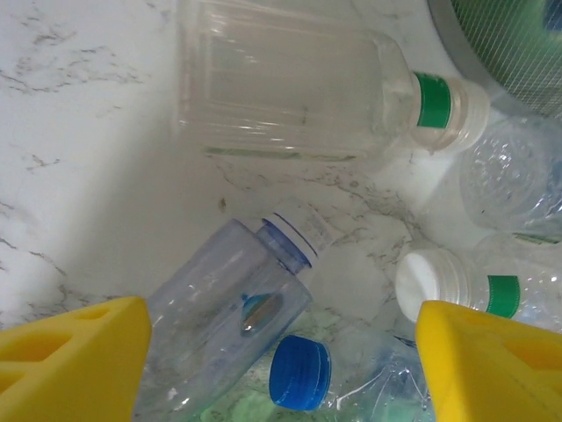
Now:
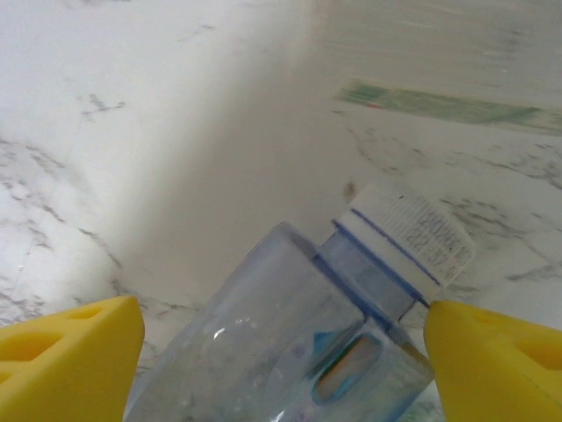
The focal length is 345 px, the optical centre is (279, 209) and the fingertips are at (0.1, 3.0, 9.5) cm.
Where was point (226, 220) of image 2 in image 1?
[143, 232]
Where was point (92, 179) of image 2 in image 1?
[38, 215]
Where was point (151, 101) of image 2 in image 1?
[80, 157]
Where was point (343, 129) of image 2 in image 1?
[214, 166]
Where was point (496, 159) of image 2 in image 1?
[307, 176]
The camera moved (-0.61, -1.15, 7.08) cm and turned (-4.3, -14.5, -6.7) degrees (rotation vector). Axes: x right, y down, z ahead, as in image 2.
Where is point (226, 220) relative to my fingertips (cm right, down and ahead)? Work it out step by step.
Same point in image 1: (143, 232)
Lens distortion: small
With the camera's turn undone = (143, 232) rotated by (4.3, 14.5, 6.7) degrees = (236, 195)
Parallax in y = 195 - 220 = -25 px
Pixels from centre = 195 - 209 = -14 px
Depth = (focal length · move down - pixels from centre · move ahead) / parallax = (345 · (-1.15) - (-14) · 7.08) / (-25) = (-396.75 - (-99.12)) / (-25) = -297.63 / (-25) = 11.9 cm
Right of the camera = (x - centre x) · depth / focal length = (226 - 279) · 11.9 / 345 = -1.8 cm
Down from the camera = (y - centre y) · depth / focal length = (220 - 209) · 11.9 / 345 = 0.4 cm
From the fingertips = (right, down, depth) - fingertips = (-1.8, 0.4, 11.9) - (0.1, 3.0, 9.5) = (-1.9, -2.6, 2.4) cm
Between the fingers? no
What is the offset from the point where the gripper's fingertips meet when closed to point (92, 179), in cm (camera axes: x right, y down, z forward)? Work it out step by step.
Same point in image 1: (38, 215)
Lens distortion: small
With the camera's turn undone = (38, 215) rotated by (4.3, 14.5, 6.7) degrees = (152, 170)
Parallax in x = 152 - 92 = 60 px
Pixels from centre = 152 - 279 = -127 px
Depth = (focal length · move right - pixels from centre · move ahead) / parallax = (345 · (-0.61) - (-127) · 7.08) / 60 = (-210.45 - (-899.16)) / 60 = 688.71 / 60 = 11.5 cm
Right of the camera = (x - centre x) · depth / focal length = (92 - 279) · 11.5 / 345 = -6.2 cm
Down from the camera = (y - centre y) · depth / focal length = (179 - 209) · 11.5 / 345 = -1.0 cm
From the fingertips = (right, down, depth) - fingertips = (-6.2, -1.0, 11.5) - (0.1, 3.0, 9.5) = (-6.3, -4.0, 2.0) cm
Between the fingers? no
